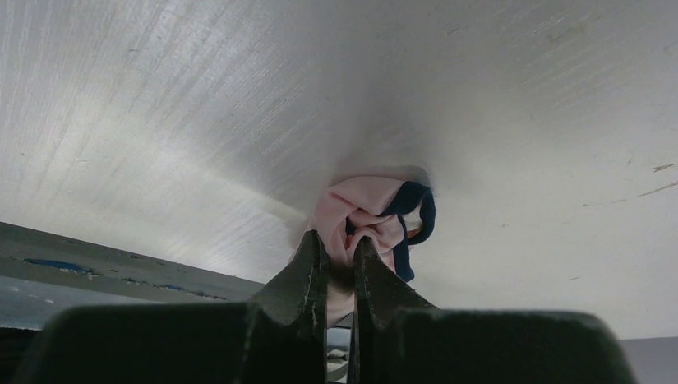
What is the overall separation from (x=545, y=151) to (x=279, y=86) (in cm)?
8.8

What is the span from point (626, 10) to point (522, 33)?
20 mm

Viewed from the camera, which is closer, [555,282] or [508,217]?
[508,217]

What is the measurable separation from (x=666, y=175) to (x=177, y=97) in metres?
0.168

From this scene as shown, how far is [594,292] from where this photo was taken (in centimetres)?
28.1

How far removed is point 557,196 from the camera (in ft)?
0.458

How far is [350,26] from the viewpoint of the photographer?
7.6 cm

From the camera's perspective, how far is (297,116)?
0.335 ft

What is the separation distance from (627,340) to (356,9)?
675 mm

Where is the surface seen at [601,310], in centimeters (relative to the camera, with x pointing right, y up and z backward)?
(27.3, -12.3, -34.9)

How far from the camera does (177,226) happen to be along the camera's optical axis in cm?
17.6

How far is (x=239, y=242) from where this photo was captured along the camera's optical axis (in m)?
0.193

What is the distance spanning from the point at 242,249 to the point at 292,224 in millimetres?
52

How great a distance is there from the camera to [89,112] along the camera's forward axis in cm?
10.3

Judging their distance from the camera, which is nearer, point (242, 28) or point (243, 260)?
point (242, 28)

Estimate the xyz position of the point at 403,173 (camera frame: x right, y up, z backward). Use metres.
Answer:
(0.024, 0.007, -0.127)

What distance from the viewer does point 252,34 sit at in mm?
79

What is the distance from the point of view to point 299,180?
13.4 centimetres

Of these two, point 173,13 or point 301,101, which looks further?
point 301,101

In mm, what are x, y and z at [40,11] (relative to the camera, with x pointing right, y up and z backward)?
(-64, 39, -75)

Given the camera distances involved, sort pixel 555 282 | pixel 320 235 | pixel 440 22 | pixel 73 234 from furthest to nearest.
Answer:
pixel 555 282, pixel 73 234, pixel 320 235, pixel 440 22

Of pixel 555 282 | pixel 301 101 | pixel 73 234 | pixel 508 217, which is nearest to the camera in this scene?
pixel 301 101

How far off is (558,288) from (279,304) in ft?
0.907
